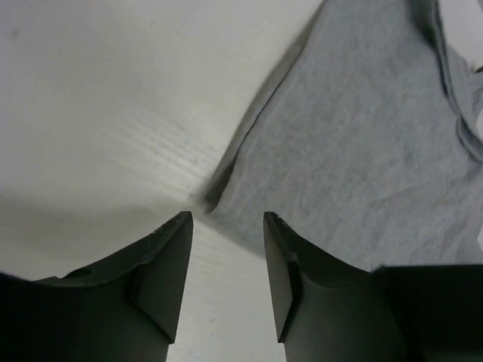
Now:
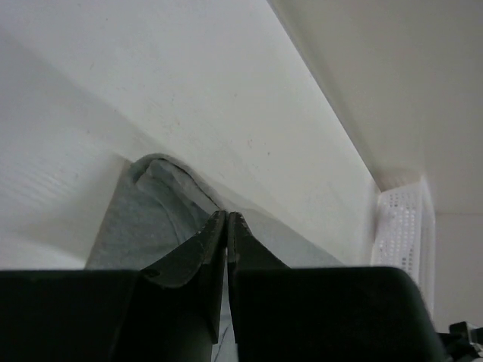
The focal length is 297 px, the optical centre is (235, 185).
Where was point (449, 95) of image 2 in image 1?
out of view
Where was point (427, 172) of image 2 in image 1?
out of view
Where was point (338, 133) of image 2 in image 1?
out of view
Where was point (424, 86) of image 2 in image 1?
out of view
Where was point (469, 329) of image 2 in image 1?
out of view
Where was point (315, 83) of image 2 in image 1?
out of view
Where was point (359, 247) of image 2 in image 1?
out of view
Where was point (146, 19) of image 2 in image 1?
out of view
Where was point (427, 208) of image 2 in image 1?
out of view
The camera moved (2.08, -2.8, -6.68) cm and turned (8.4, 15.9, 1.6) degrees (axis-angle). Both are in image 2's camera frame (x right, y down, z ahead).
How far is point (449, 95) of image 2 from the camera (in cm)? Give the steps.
Same point in image 1: out of view, so can't triangulate
Depth ~ 50.1 cm
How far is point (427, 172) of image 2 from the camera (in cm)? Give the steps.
Same point in image 1: out of view, so can't triangulate
Depth ~ 71.3 cm
